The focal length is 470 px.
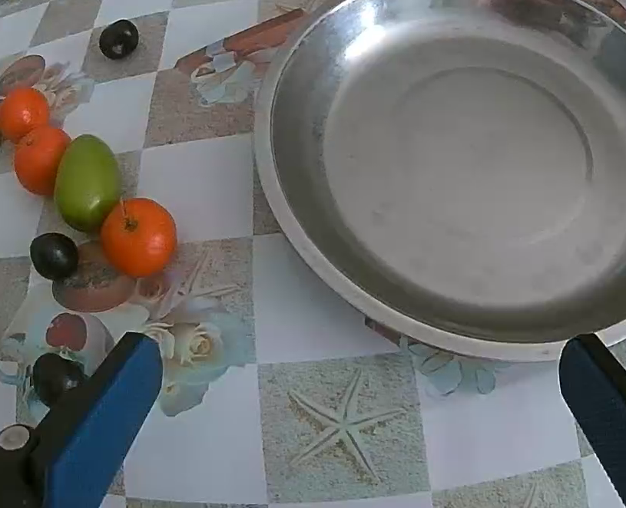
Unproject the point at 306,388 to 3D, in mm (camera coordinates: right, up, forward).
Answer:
(-3, -57, 196)

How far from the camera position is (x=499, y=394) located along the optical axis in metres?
0.18

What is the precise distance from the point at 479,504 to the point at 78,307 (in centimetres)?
20.8

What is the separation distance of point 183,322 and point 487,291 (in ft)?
0.46

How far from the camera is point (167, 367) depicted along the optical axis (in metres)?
0.20

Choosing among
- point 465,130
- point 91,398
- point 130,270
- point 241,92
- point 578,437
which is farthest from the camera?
point 241,92

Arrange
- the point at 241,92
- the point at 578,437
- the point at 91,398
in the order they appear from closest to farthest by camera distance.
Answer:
the point at 91,398 < the point at 578,437 < the point at 241,92

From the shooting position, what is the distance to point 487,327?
0.18 metres

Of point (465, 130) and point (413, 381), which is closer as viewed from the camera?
point (413, 381)

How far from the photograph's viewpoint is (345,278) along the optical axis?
0.584 ft

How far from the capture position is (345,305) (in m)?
0.21

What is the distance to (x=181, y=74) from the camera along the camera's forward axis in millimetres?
274

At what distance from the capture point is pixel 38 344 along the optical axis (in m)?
0.22

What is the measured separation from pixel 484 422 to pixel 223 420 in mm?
110

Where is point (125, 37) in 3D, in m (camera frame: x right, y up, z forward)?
(-0.128, 0.139, 0.273)

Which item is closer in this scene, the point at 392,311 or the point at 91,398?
the point at 91,398

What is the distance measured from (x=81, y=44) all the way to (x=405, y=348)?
0.31 metres

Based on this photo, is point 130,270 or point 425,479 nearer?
point 425,479

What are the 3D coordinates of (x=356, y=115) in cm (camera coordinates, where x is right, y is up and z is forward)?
(2.3, 7.4, 24.5)

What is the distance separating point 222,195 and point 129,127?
8.4 cm

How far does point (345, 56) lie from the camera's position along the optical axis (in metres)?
0.25

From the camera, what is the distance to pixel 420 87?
248 mm

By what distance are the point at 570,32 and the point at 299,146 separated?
18.4 cm
